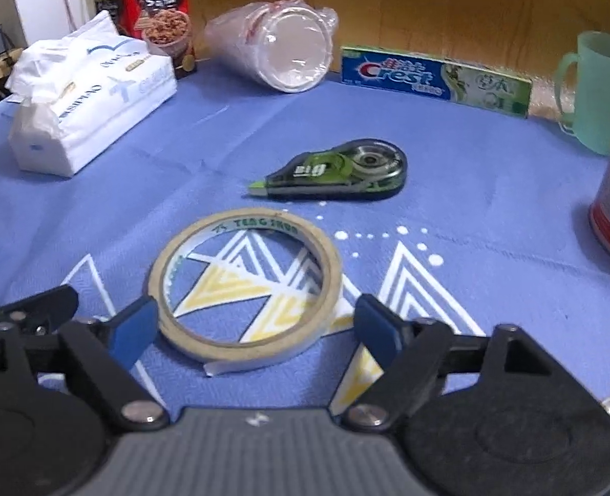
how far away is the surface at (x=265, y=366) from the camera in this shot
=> I'd estimate 150 millimeters.
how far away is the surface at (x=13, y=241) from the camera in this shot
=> I'd estimate 201 millimeters.
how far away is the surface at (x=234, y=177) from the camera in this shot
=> I'd estimate 243 millimeters.
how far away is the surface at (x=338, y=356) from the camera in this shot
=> I'd estimate 153 millimeters.
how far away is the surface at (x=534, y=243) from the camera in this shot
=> I'd estimate 192 millimeters.
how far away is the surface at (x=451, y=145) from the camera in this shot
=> I'd estimate 273 millimeters.
